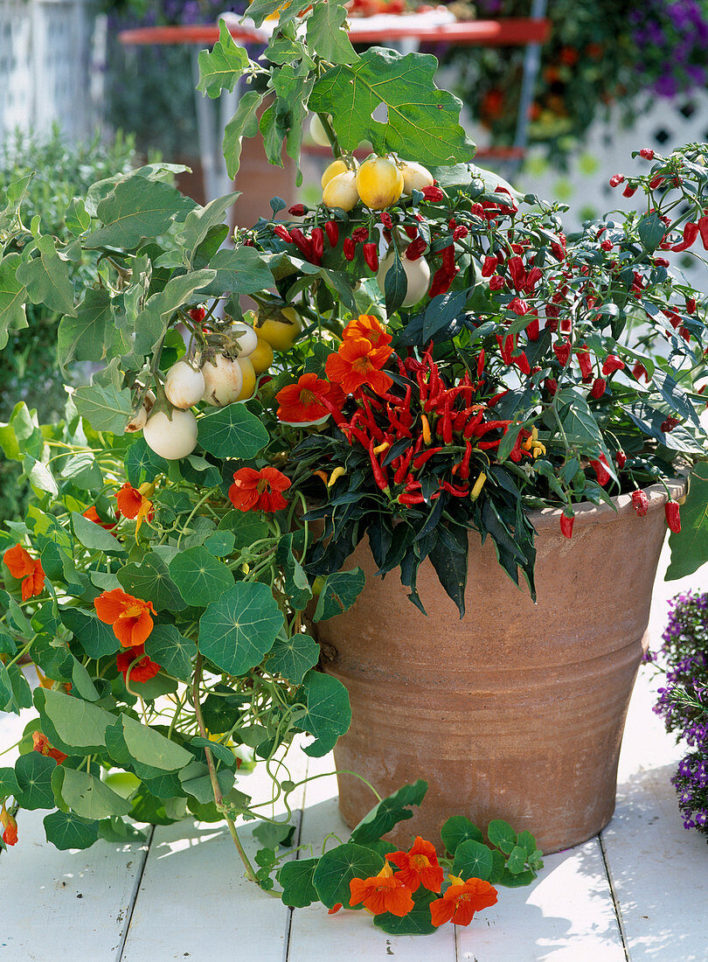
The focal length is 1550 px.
What's the depth to the terracotta pot @ (503,680)? In centimetres, please.
Answer:
153
Camera-to-nasturtium stem @ (213,773) range? In centimetres, please.
Answer:
147
How far away from the viewer does the red-orange nasturtium flower @ (308,400) sit? In centimetres, please.
Answer:
150
depth from camera for the round green leaf @ (239,627)
In centimetres, please.
Answer:
142
Work out how far the spot at (332,32) is from the camera's viewpoint. In centimetres, please.
Answer:
141
Compute the depth of the spot at (707,535) in camera coordinates. In centimetres, please.
Answer:
154
